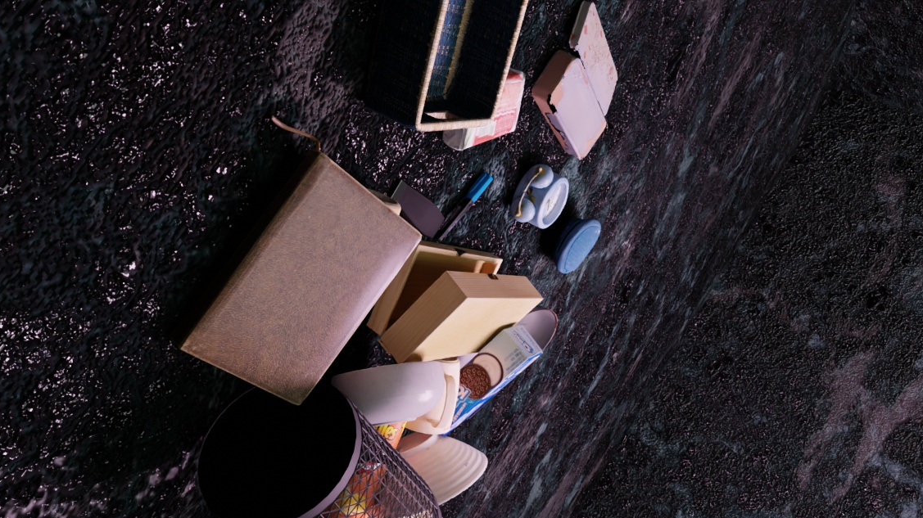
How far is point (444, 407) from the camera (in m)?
1.000
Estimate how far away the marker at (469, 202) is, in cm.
95.9
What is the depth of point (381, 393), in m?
0.863
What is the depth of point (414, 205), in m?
0.877
